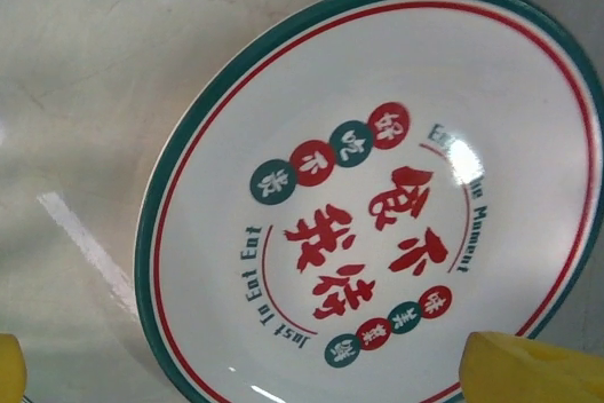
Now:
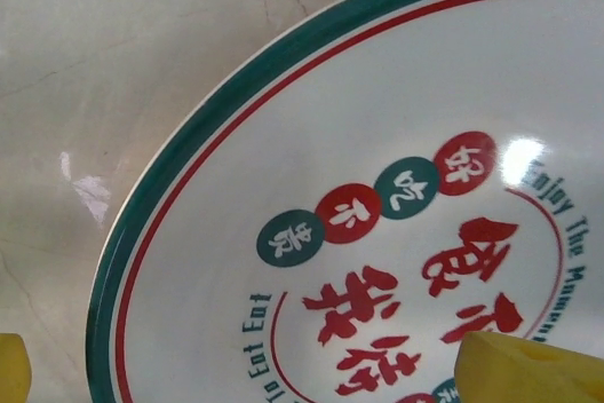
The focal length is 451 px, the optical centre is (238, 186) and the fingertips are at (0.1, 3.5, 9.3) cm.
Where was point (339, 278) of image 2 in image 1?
[309, 214]
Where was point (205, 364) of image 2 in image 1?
[214, 286]
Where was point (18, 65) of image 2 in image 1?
[91, 60]
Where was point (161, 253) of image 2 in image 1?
[183, 194]
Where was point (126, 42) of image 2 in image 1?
[161, 44]
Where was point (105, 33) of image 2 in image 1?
[148, 39]
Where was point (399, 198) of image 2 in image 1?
[347, 151]
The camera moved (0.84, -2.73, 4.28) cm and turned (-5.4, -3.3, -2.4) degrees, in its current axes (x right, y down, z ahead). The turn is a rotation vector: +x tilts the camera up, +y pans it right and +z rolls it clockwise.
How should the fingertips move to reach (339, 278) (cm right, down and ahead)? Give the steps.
In image 1: (309, 214)
Lens distortion: small
Without the rotation = (309, 214) rotated by (5.4, 3.3, 2.4) degrees = (335, 175)
Parallax in y = 175 − 278 = -103 px
Pixels from centre = 175 − 186 = -11 px
Depth = (focal length × move down − pixels from centre × move ahead) ÷ parallax = (451 × (-2.73) − (-11) × 4.28) ÷ (-103) = (-1231.23 − (-47.08)) ÷ (-103) = -1184.15 ÷ (-103) = 11.5 cm
Right of the camera = (x − centre x) × depth ÷ focal length = (339 − 238) × 11.5 ÷ 451 = 2.6 cm
Down from the camera = (y − centre y) × depth ÷ focal length = (278 − 186) × 11.5 ÷ 451 = 2.3 cm
Offset = (right, down, depth) − fingertips = (2.6, 2.3, 11.5) − (0.1, 3.5, 9.3) = (2.5, -1.2, 2.2) cm
If I closed now, would that point be between the fingertips? no
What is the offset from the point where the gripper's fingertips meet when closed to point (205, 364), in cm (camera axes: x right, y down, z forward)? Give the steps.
In image 1: (214, 286)
Lens distortion: small
Without the rotation = (214, 286) rotated by (5.4, 3.3, 2.4) degrees = (237, 242)
Parallax in y = 242 − 364 = -122 px
Pixels from centre = 242 − 186 = 56 px
Depth = (focal length × move down − pixels from centre × move ahead) ÷ parallax = (451 × (-2.73) − 56 × 4.28) ÷ (-122) = (-1231.23 − 239.68) ÷ (-122) = -1470.91 ÷ (-122) = 12.1 cm
Right of the camera = (x − centre x) × depth ÷ focal length = (205 − 238) × 12.1 ÷ 451 = -0.9 cm
Down from the camera = (y − centre y) × depth ÷ focal length = (364 − 186) × 12.1 ÷ 451 = 4.8 cm
Offset = (right, down, depth) − fingertips = (-0.9, 4.8, 12.1) − (0.1, 3.5, 9.3) = (-1.0, 1.3, 2.8) cm
If I closed now, would that point be between the fingertips? no
